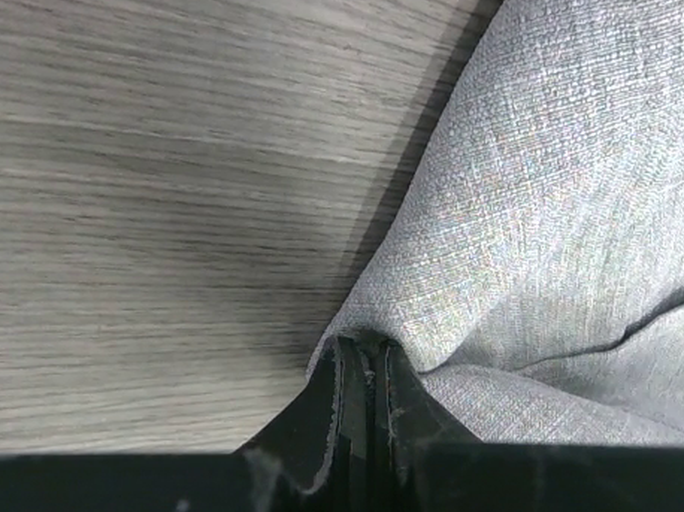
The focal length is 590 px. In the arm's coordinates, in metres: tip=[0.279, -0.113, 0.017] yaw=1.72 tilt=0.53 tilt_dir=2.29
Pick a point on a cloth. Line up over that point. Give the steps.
Cloth: pixel (626, 220)
Spot straight below the gripper: (354, 333)
Error right in the image ≈ 0.080 m
Error up in the image ≈ 0.020 m
Image right, in the arm's axes = (cos(yaw), sin(yaw)) = (cos(1.72), sin(1.72)) = (-0.149, 0.989)
Image up, in the arm's axes = (-sin(yaw), cos(yaw)) = (-0.989, -0.149)
Move = error right × image right + error up × image up = 0.080 × (-0.149, 0.989) + 0.020 × (-0.989, -0.149) = (-0.032, 0.076) m
Goal = tip + move = (0.279, -0.113) + (-0.032, 0.076) = (0.247, -0.037) m
Distance to move = √((-0.032)² + 0.076²) = 0.082 m
Lined up to begin with (within 0.02 m)? 0.082 ≥ 0.02, so no
